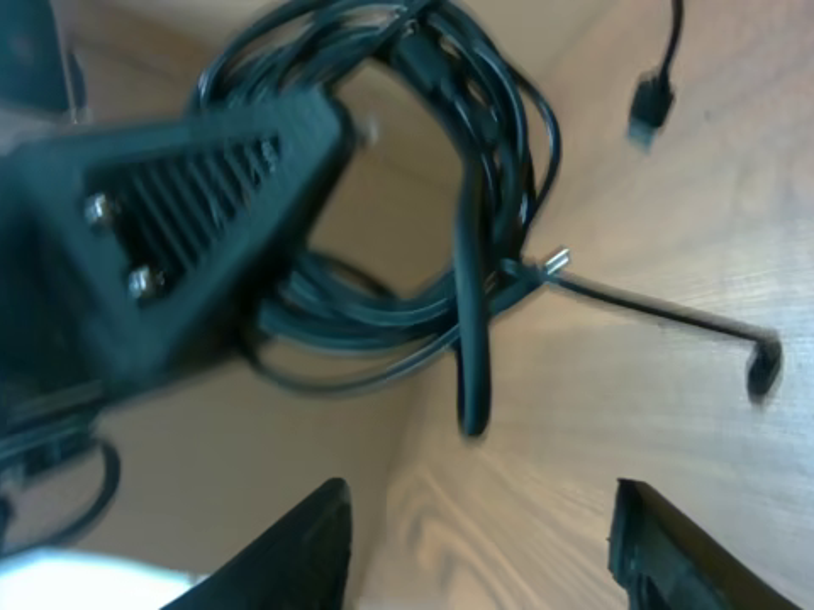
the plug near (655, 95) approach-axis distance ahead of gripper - 15 cm
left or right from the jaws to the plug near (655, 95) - right
